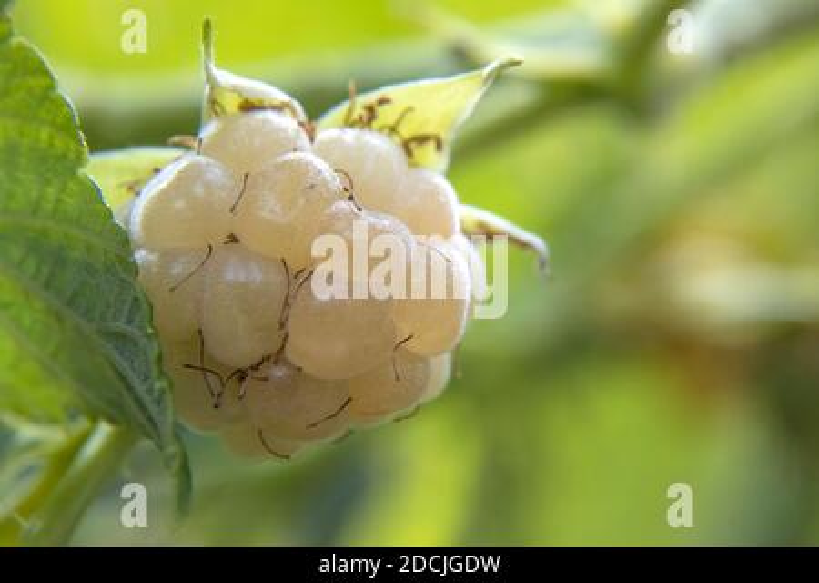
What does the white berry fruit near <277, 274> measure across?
about 1.8 centimetres

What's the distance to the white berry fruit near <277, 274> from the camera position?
about 14.5 centimetres

